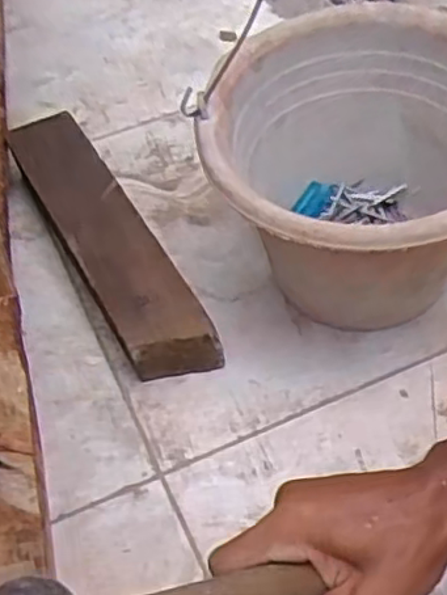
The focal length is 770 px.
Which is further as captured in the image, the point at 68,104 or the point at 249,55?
the point at 68,104

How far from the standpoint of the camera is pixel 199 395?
605 mm

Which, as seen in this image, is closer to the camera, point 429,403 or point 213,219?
point 429,403

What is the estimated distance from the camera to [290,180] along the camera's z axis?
0.689 meters

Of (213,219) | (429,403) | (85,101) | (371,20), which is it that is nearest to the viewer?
(429,403)

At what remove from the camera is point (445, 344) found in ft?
1.999

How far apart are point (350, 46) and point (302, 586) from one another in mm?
457

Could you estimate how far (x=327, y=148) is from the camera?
677 millimetres

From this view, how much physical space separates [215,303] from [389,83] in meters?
0.230

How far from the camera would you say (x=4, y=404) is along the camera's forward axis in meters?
0.574

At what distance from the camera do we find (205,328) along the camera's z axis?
22.97 inches

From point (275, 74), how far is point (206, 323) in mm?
207

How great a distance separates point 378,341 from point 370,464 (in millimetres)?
111

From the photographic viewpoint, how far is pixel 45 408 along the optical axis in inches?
24.11

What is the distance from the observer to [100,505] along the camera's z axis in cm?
55.2

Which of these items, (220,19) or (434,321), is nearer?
(434,321)

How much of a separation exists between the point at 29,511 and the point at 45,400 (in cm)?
12.2

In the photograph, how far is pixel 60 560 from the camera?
20.50 inches

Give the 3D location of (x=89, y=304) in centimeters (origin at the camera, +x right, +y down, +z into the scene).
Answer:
(-11.7, 0.8, 68.6)

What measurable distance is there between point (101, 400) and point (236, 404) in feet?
0.355

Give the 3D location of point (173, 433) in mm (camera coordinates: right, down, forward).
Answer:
(-38, 105, 583)

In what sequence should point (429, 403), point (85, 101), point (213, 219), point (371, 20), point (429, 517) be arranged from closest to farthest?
point (429, 517) → point (429, 403) → point (371, 20) → point (213, 219) → point (85, 101)

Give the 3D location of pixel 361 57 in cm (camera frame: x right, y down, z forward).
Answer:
(11.2, -19.1, 64.3)
